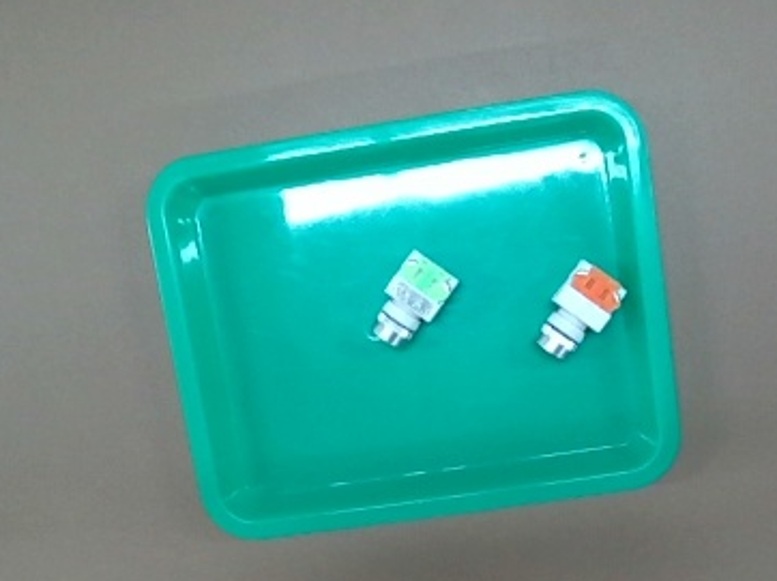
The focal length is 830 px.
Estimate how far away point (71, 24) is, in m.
0.57
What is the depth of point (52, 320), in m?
0.60
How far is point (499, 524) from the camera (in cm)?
60.8
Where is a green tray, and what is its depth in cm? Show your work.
Pixel: (325, 427)
Edge pixels: (174, 359), (662, 281)
Span in pixels = sqrt((662 - 174)**2 + (359 - 281)**2) = 494 px
Actual span ~ 33.4 cm
Depth = focal length * actual span / span in pixels = 830 * 33.4 / 494 = 56.1 cm
